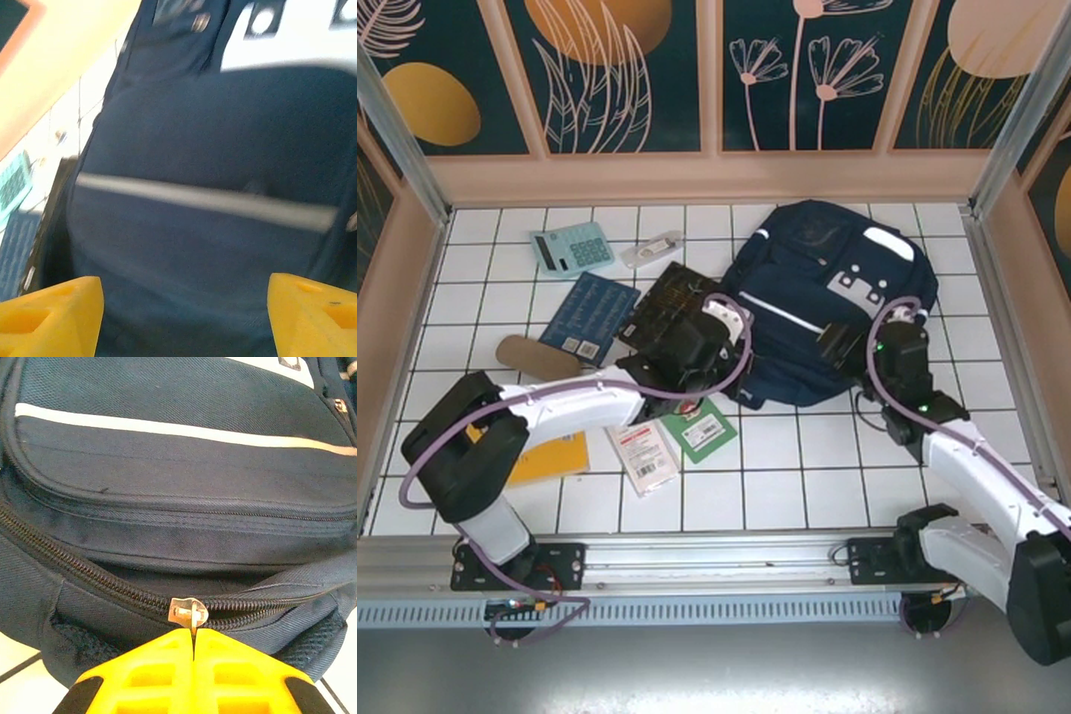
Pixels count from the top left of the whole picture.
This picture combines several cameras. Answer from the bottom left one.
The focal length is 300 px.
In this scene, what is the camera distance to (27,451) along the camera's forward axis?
0.507 feet

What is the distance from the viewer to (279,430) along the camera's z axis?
206 millimetres

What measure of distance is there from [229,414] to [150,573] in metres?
0.12

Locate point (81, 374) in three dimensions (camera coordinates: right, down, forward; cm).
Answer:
(-6.2, -10.2, 18.8)

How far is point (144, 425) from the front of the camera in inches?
7.06

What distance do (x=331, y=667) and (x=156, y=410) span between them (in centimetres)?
21.5

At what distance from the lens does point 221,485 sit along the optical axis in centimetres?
16.7

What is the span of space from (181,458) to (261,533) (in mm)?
64

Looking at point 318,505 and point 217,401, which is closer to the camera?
point 318,505

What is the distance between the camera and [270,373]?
24.2 cm

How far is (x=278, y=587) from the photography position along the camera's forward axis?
0.14 meters

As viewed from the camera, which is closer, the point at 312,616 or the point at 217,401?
the point at 312,616

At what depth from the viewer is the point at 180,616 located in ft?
0.35

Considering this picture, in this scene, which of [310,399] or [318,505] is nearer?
[318,505]

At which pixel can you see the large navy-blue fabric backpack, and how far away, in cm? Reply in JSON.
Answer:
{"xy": [191, 454], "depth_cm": 17.5}

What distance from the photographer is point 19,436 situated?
15.9cm

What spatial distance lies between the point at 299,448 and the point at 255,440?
0.03 metres

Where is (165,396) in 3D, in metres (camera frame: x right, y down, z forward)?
(-0.009, -0.092, 0.196)
